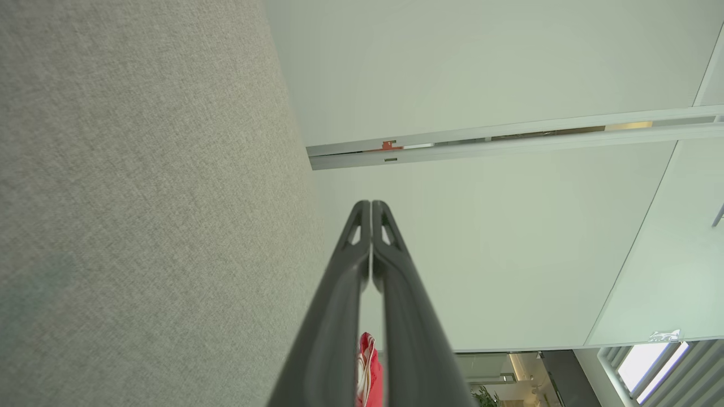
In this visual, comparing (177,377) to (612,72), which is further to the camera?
(612,72)

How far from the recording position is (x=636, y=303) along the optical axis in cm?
93.4

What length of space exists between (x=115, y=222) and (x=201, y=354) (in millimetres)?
110

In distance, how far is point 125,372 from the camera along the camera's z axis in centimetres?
13.8

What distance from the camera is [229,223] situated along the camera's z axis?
22.3cm

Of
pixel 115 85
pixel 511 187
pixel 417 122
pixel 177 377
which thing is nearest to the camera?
pixel 115 85

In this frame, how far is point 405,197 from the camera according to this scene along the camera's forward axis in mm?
820

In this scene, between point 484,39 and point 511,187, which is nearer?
point 484,39

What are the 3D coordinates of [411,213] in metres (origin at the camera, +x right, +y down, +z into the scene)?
(0.154, 0.062, 0.849)

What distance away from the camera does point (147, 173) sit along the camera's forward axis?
156 millimetres

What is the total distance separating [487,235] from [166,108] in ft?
2.895

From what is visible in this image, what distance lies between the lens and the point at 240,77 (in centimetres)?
25.4

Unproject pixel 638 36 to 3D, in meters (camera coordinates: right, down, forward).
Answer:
(0.590, -0.335, 0.547)

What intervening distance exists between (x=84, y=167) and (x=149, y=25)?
0.099m

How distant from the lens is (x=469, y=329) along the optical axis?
1.116 metres

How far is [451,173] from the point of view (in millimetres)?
764

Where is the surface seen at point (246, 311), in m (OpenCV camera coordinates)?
(-0.099, 0.103, 0.236)

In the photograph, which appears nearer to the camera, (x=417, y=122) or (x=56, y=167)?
(x=56, y=167)

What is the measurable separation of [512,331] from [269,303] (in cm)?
116.0

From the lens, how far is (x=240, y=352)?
0.737 ft

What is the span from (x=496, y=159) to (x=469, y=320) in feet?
2.284

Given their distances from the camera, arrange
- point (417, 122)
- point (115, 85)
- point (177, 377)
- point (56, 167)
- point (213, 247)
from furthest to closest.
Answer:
point (417, 122) → point (213, 247) → point (177, 377) → point (115, 85) → point (56, 167)

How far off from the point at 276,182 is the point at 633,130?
0.851m
